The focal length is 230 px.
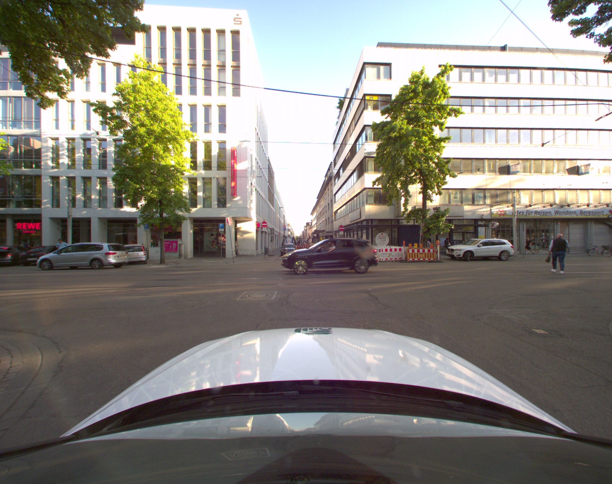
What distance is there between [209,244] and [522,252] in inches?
1299

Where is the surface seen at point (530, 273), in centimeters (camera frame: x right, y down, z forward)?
(992, 145, 1030)

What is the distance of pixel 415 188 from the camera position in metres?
22.6

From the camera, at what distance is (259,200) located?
28.6 metres

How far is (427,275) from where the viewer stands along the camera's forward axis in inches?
397

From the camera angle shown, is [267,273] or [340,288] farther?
[267,273]

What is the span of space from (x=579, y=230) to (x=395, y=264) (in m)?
25.2

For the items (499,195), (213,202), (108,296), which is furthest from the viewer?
(499,195)

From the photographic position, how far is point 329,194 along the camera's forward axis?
47413mm

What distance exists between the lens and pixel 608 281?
8244 millimetres

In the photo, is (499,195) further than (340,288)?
Yes

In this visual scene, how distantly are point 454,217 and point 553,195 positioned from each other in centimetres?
1184

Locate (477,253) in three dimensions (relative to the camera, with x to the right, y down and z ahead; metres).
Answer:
(13.01, 1.01, 17.87)

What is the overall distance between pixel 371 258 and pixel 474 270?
17.0 feet

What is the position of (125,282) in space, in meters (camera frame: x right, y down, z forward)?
(-7.27, 1.61, 9.01)

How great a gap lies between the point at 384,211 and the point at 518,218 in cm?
1441

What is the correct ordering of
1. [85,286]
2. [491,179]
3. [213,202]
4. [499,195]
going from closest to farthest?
[85,286]
[213,202]
[491,179]
[499,195]

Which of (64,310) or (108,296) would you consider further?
(108,296)

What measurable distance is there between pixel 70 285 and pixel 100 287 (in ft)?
5.01

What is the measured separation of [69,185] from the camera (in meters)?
20.9

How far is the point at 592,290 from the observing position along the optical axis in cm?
694

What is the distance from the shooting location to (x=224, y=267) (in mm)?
13797

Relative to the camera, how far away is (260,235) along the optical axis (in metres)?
28.9
